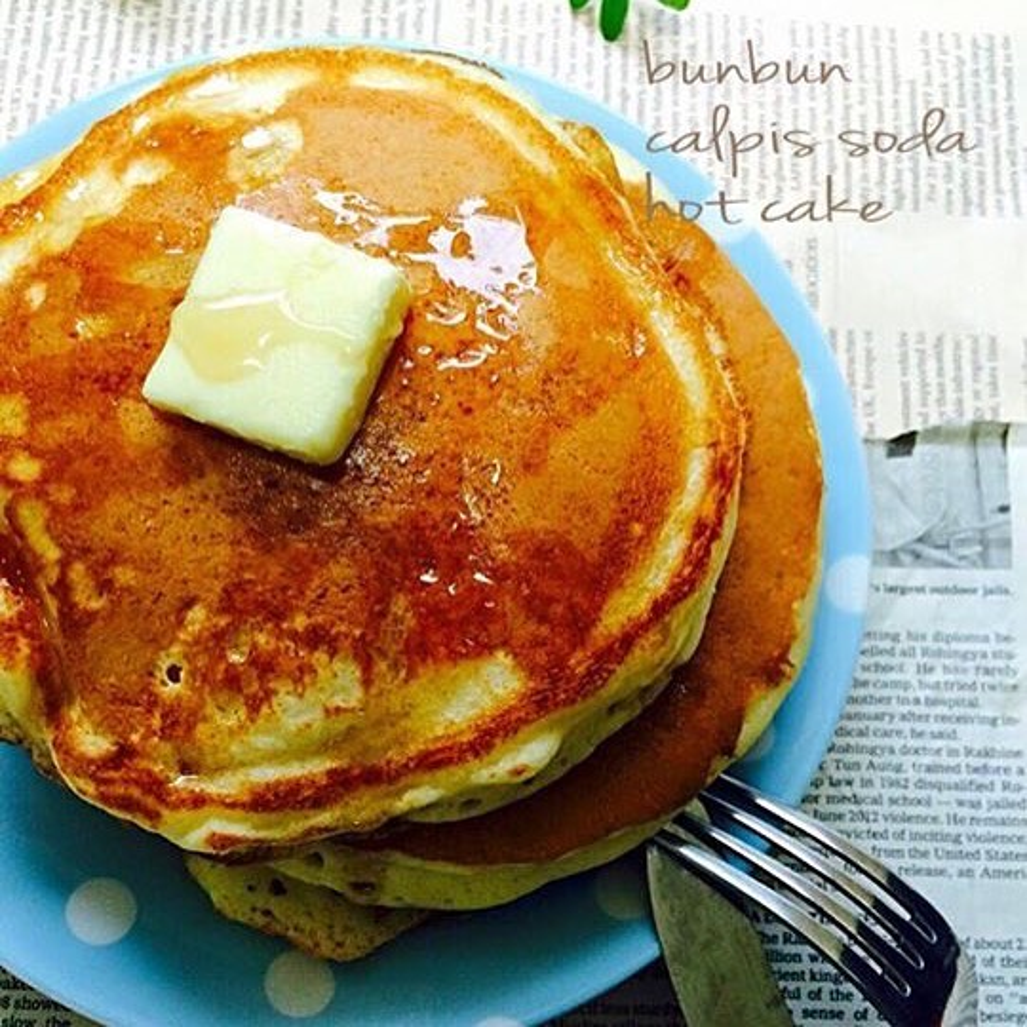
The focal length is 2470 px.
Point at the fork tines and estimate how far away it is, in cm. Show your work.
Location: (824, 896)
Endpoints: (695, 805), (949, 991)
Size in the image = sqrt((949 - 695)^2 + (991 - 805)^2) = 315 px
Actual size ≈ 4.8 cm
Depth = focal length * actual size / size in the image = 2470 * 4.8 / 315 = 37.6 cm
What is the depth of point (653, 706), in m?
0.38
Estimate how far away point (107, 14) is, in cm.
47.1
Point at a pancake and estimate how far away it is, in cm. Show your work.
Location: (698, 687)
Endpoints: (493, 904), (795, 362)
Size in the image = sqrt((795 - 493)^2 + (904 - 362)^2) = 620 px
Actual size ≈ 9.4 cm
Depth = focal length * actual size / size in the image = 2470 * 9.4 / 620 = 37.4 cm
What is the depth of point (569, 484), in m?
0.35
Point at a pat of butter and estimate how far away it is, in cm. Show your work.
Location: (280, 337)
Endpoints: (172, 411), (388, 263)
Size in the image = sqrt((388 - 172)^2 + (411 - 263)^2) = 262 px
Actual size ≈ 3.7 cm
Depth = focal length * actual size / size in the image = 2470 * 3.7 / 262 = 34.9 cm
